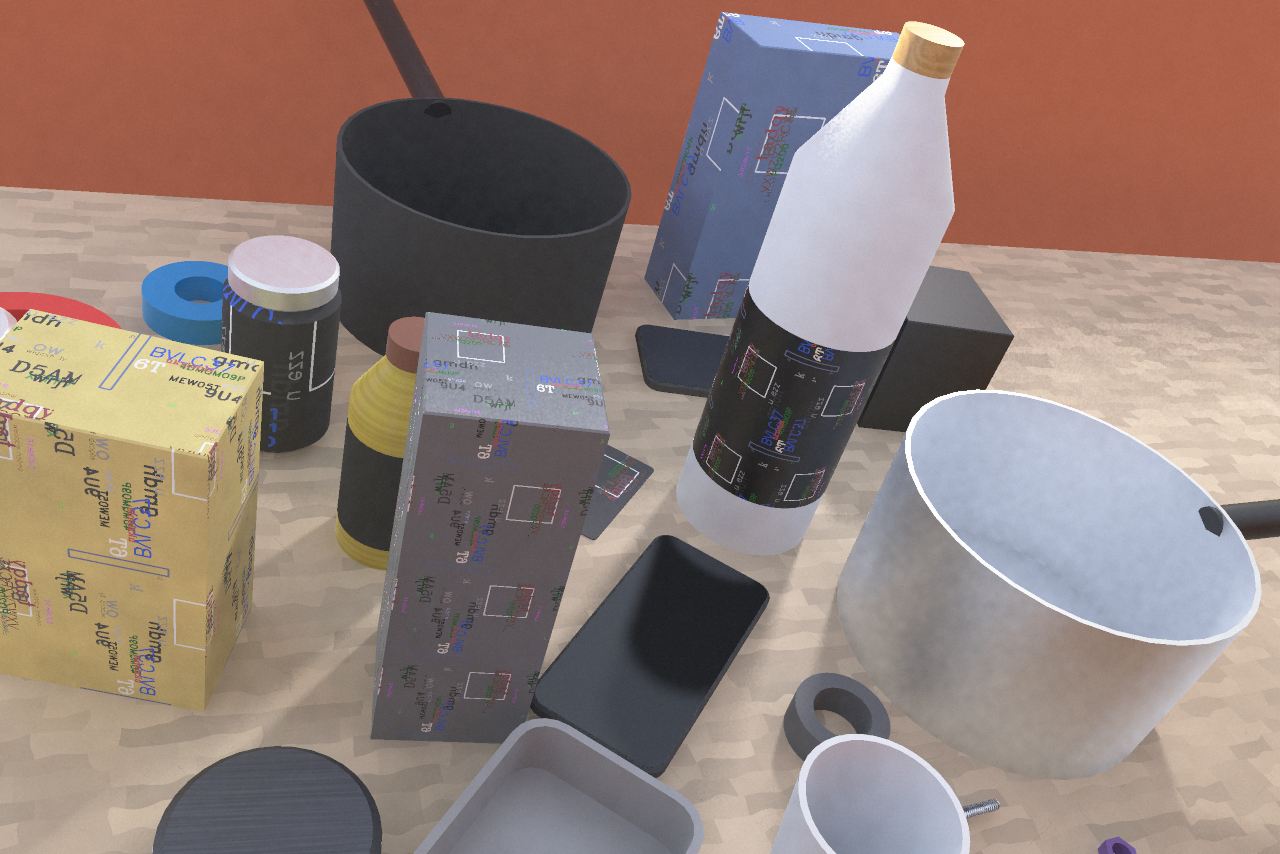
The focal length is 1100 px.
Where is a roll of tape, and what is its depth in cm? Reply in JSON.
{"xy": [176, 307], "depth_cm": 69.7}
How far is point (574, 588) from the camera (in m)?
0.62
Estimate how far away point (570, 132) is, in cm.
82.2
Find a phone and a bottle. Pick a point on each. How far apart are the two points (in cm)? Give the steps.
Phone: at (652, 653), depth ≈ 58.4 cm
Bottle: at (825, 303), depth ≈ 57.0 cm
Difference across the image ≈ 20.4 cm
Depth difference = 58.4 - 57.0 = 1.4 cm
Total distance = sqrt(difference across the image^2 + depth difference^2) = sqrt(20.4^2 + 1.4^2) = 20.4 cm
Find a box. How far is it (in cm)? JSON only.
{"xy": [484, 525], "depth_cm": 43.4}
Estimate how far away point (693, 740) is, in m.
0.56
